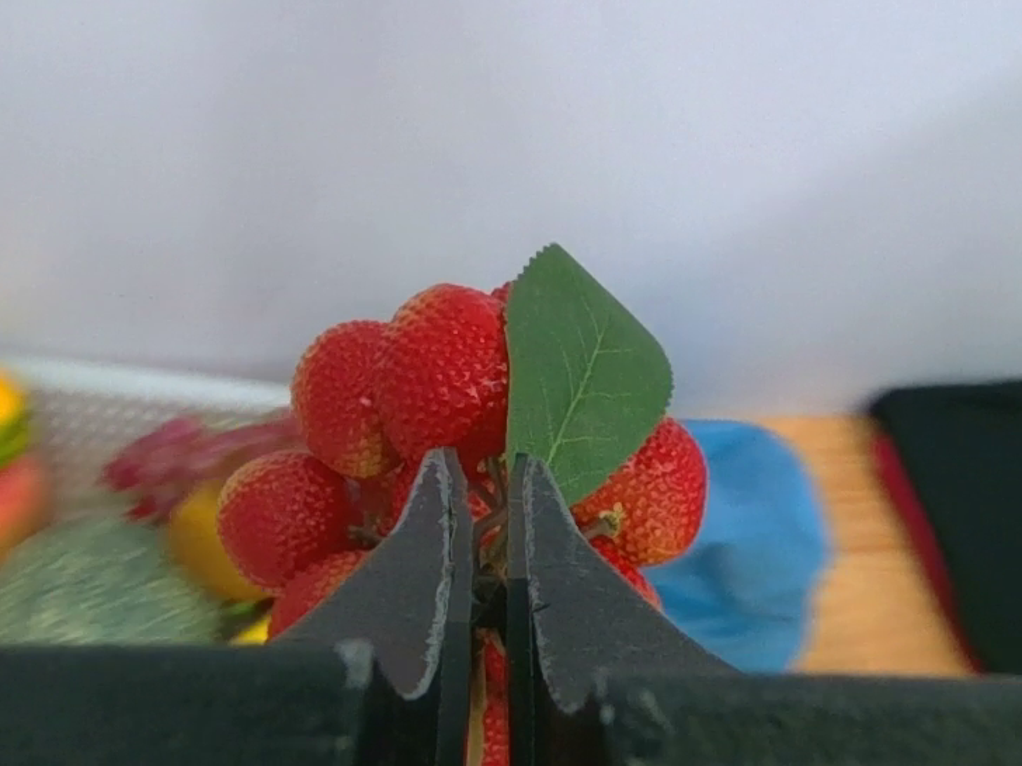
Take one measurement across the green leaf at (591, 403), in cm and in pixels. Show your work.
Actual span ≈ 3.1 cm
Endpoints: (507, 324), (638, 447)
Span in pixels = √((638 - 507)² + (447 - 324)²) = 180 px
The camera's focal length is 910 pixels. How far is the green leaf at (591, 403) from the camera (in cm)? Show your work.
Distance from the camera = focal length × actual span / span in pixels = 910 × 3.1 / 180 = 15.7 cm
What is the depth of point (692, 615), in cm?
55.2
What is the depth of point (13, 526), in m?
0.490
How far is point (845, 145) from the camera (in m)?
0.492
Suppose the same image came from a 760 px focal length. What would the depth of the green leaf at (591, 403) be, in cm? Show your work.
Distance from the camera = focal length × actual span / span in pixels = 760 × 3.1 / 180 = 13.1 cm
